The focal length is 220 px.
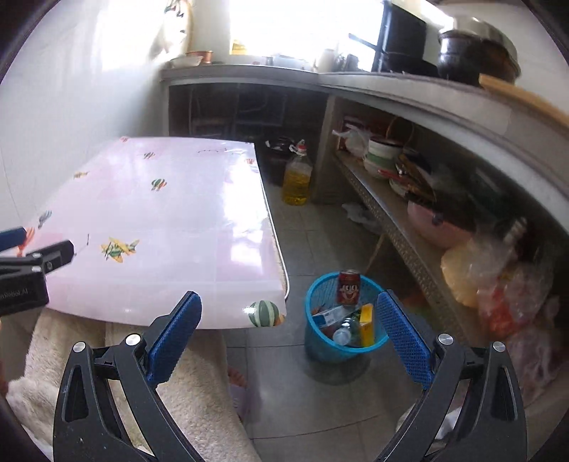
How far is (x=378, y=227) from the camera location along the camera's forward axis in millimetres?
1078

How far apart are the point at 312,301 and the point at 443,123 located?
0.54 meters

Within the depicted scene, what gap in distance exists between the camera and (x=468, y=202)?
553 millimetres

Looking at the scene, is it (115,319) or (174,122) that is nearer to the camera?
(115,319)

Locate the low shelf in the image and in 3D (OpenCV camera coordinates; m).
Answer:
(395, 227), at (0.300, -0.018, 0.580)

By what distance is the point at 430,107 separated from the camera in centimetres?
31.4

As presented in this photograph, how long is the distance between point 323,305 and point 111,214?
1.850 feet

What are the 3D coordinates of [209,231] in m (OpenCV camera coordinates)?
(-0.109, -0.004, 0.279)

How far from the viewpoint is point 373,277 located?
2.814 feet

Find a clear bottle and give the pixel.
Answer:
(343, 332)

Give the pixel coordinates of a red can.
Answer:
(349, 287)

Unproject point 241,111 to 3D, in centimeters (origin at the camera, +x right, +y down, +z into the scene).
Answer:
(-34.6, -85.5, 132.0)

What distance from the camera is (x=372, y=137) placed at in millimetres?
814

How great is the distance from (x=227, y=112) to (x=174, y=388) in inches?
63.54

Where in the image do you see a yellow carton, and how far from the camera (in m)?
(367, 324), 0.463 m

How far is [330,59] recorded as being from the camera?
4.012 ft

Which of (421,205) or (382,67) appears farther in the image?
(382,67)

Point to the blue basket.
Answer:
(320,347)

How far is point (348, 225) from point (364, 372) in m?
0.76

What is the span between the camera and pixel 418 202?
46.4 cm

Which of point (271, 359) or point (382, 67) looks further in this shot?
point (382, 67)

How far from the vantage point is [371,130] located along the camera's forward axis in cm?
100.3
